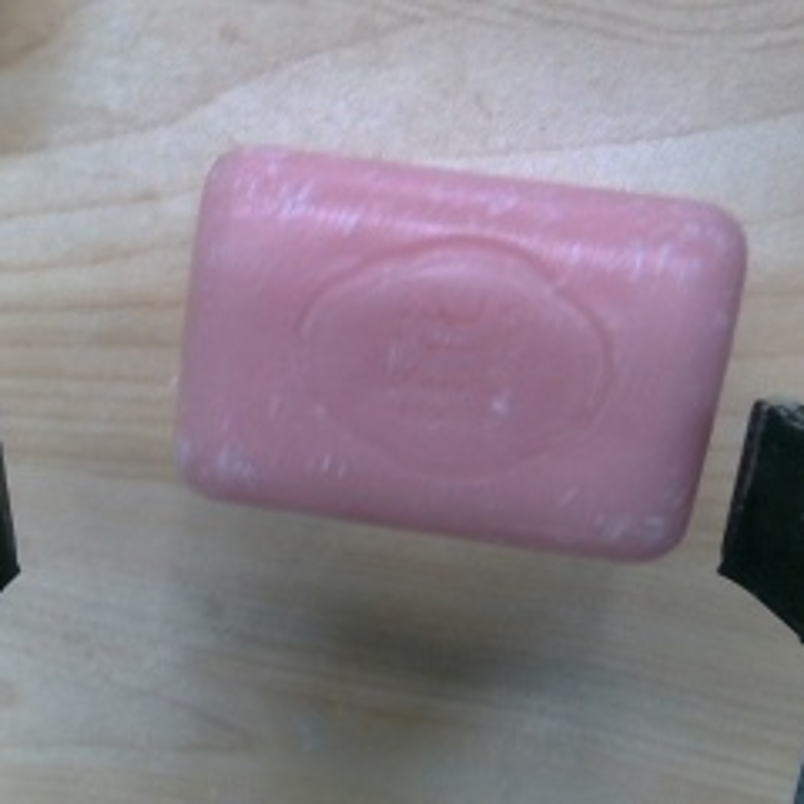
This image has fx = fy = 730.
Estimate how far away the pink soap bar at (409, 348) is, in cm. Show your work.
Physical span ~ 7.3 cm
Endpoints: (189, 321), (718, 388)
Apparent span = sqrt((718 - 189)**2 + (388 - 321)**2) = 533 px
Depth = focal length * physical span / apparent span = 730 * 7.3 / 533 = 10.0 cm
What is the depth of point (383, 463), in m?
0.10
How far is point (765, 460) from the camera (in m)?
0.09
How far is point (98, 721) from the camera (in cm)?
14.3
